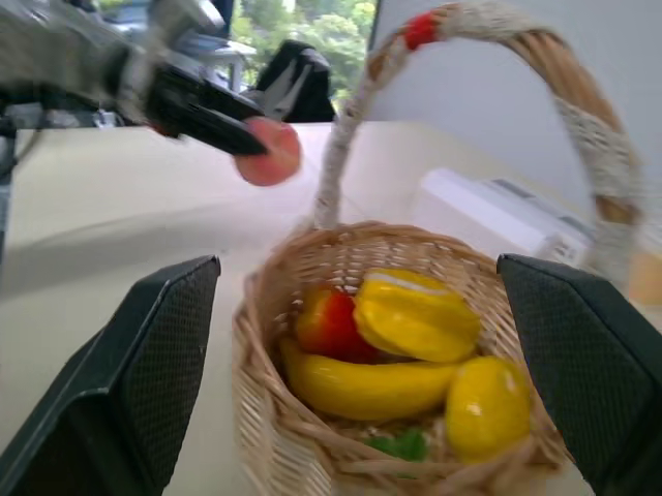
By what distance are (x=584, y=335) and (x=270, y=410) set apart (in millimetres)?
142

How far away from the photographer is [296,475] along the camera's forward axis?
0.19 meters

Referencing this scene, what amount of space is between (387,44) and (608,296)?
162mm

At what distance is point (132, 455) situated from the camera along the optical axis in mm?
61

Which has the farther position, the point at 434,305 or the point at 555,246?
the point at 555,246

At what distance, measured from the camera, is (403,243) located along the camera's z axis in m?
0.31

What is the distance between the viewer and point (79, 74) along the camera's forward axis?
28.7 cm

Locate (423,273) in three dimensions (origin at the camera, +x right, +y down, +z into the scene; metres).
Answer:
(0.078, 0.020, 0.324)

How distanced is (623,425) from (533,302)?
0.096ft

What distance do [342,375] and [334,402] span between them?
0.02m

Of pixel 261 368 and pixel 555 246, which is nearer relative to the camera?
pixel 261 368

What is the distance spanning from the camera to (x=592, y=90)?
0.14 metres

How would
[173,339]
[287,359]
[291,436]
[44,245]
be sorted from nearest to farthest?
[173,339] → [291,436] → [287,359] → [44,245]

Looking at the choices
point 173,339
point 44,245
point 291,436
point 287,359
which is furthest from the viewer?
point 44,245

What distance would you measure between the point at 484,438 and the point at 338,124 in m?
0.20

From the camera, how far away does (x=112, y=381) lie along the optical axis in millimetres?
56

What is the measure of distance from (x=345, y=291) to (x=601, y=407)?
0.26 metres

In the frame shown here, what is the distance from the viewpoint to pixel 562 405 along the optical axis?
2.97 inches

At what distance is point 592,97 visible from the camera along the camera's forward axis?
5.61 inches

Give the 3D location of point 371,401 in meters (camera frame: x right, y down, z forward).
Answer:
(0.029, 0.098, 0.258)

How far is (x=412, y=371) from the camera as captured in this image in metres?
0.27

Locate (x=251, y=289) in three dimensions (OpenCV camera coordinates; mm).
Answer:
(-42, 24, 233)

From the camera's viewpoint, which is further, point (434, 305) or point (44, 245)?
point (44, 245)
